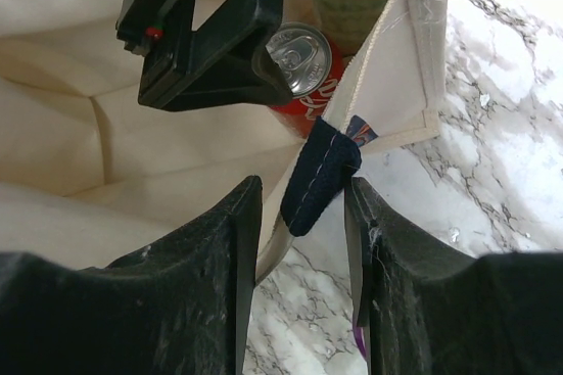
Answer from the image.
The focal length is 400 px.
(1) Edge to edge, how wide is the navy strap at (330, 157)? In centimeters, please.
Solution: around 2 centimeters
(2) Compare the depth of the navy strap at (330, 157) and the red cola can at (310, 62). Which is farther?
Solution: the red cola can
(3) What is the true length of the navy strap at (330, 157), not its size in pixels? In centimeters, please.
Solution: around 4 centimeters
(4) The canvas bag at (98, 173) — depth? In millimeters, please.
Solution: around 361 millimeters
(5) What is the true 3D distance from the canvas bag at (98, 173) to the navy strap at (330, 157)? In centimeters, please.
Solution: around 30 centimeters
